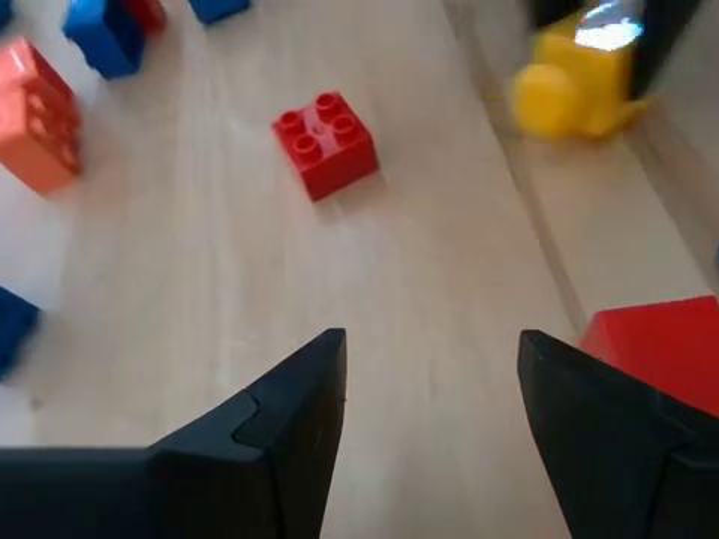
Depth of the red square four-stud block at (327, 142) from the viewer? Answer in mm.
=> About 187 mm from the camera.
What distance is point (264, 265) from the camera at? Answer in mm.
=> That's 188 mm.
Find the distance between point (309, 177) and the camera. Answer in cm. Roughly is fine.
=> Approximately 19 cm.
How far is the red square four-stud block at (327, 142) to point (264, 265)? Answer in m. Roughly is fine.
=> Roughly 0.05 m.
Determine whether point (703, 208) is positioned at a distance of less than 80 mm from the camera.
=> no
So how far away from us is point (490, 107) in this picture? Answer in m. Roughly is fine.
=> Roughly 0.21 m from the viewpoint.
